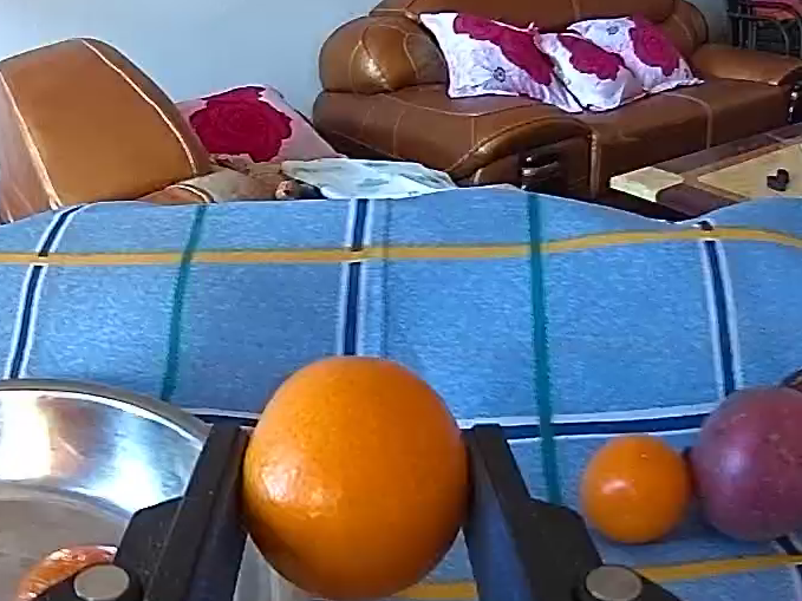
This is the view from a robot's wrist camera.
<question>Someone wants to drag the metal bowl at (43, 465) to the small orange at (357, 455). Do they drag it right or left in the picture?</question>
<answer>right</answer>
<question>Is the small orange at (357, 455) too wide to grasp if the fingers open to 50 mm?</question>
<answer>no</answer>
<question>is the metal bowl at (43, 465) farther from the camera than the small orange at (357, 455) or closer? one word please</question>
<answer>farther</answer>
